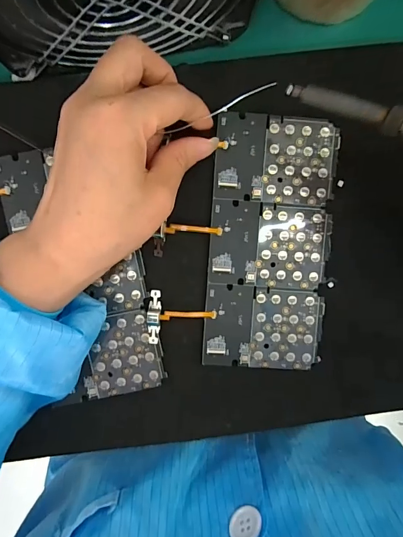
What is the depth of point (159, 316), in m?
0.243
